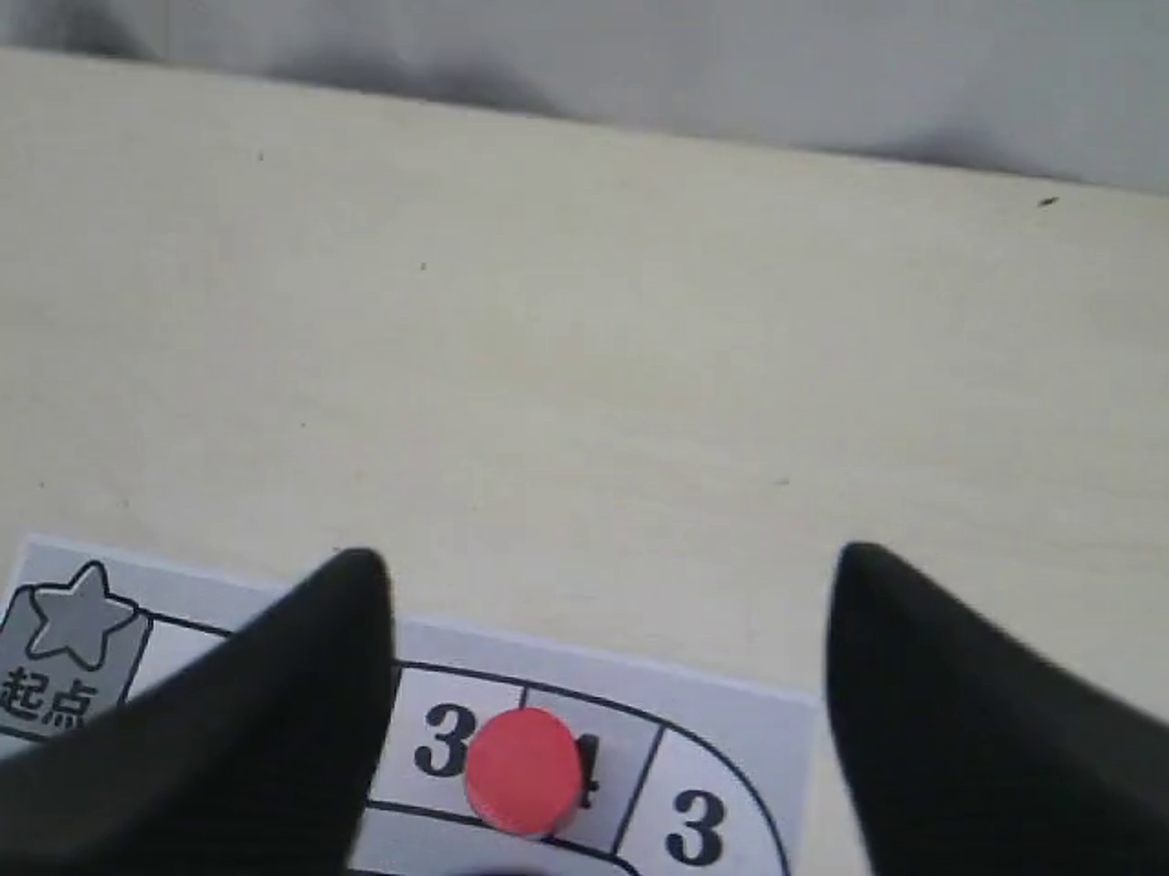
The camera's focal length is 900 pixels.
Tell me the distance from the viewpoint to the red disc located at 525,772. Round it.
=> 25 centimeters
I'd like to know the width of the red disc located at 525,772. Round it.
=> 3 centimeters
